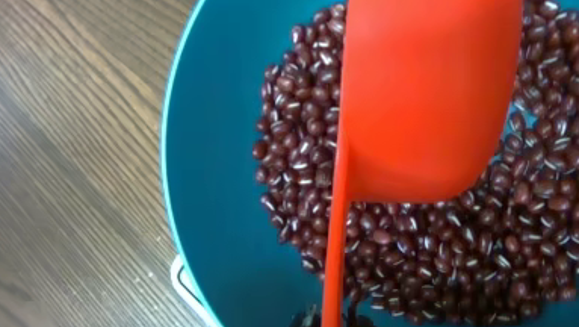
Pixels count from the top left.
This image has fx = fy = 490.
[request] does the red scoop located at (428, 56) sit further than 6 inches away from the lens
Write 1 for yes and 0 for no.
[reply] 0
[request] am i right that pixel (236, 164) is further from camera than pixel (129, 295)
Write 1 for yes and 0 for no.
[reply] 0
[request] Compute the norm of the vector from the red scoop located at (428, 56) to pixel (236, 164).
[reply] About 4.8 inches apart.
[request] distance camera pixel (395, 8)
[reply] 2.8 inches.
[request] is pixel (417, 123) more distant from the lens than pixel (532, 102)
Write 1 for yes and 0 for no.
[reply] 0
[request] Please report the distance between the lens and pixel (540, 288).
[reply] Close to 6.4 inches.
